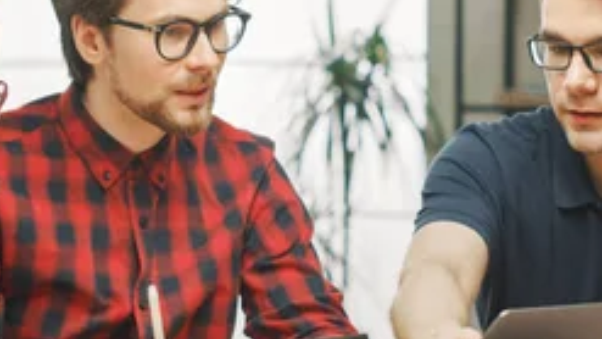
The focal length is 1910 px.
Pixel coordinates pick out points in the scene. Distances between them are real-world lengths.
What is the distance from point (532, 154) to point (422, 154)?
2.87m

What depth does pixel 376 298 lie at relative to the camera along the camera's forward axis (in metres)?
5.65

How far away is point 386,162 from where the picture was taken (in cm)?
532

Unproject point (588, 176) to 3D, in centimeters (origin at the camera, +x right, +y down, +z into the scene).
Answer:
(38, 1, 255)

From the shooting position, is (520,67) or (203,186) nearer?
(203,186)

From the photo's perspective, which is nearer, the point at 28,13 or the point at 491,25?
the point at 28,13

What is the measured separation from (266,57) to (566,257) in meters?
3.26

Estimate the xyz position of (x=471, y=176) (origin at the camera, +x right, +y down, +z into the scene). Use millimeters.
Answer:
(230, 10, 2583)

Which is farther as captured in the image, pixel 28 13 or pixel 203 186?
pixel 28 13

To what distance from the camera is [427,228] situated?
2.52m

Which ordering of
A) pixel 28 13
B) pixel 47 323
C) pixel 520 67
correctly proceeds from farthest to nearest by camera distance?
pixel 520 67 → pixel 28 13 → pixel 47 323

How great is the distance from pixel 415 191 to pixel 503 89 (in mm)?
473

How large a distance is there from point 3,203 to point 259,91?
3306 millimetres

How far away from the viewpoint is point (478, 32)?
17.8ft

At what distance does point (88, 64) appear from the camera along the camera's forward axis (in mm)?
2544

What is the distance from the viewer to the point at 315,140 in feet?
18.2

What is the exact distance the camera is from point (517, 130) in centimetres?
264

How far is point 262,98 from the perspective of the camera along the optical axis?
5701 mm

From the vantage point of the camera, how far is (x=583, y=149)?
246 centimetres

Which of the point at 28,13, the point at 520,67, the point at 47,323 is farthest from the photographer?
the point at 520,67

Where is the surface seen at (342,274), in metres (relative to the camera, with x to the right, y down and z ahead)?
(0.12, 0.29, 5.34)

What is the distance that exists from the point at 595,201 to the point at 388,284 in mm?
3174

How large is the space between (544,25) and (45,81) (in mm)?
1992
